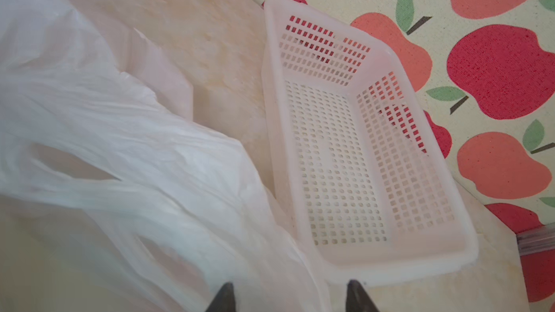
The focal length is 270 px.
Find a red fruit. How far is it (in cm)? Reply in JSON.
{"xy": [502, 67], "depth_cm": 47.7}
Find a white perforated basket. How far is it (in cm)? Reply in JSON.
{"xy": [366, 193], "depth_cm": 42.5}
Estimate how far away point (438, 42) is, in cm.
49.3
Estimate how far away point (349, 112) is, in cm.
50.6
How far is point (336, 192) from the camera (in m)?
0.394
